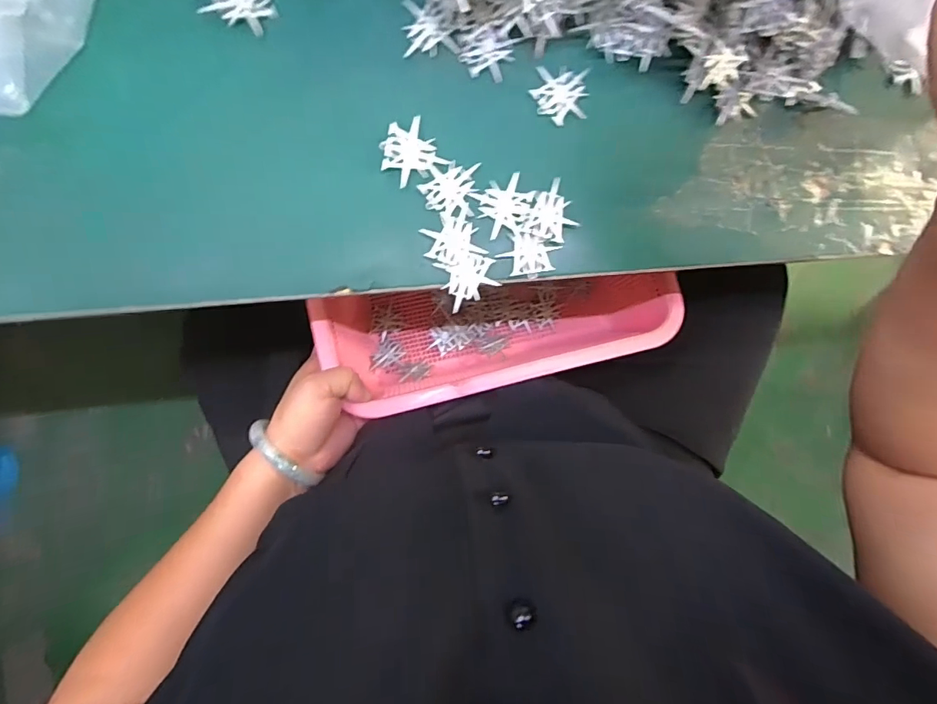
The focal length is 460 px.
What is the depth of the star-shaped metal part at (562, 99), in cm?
29.5
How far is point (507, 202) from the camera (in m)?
0.291
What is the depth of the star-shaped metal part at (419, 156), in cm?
28.7
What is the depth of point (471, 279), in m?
0.294
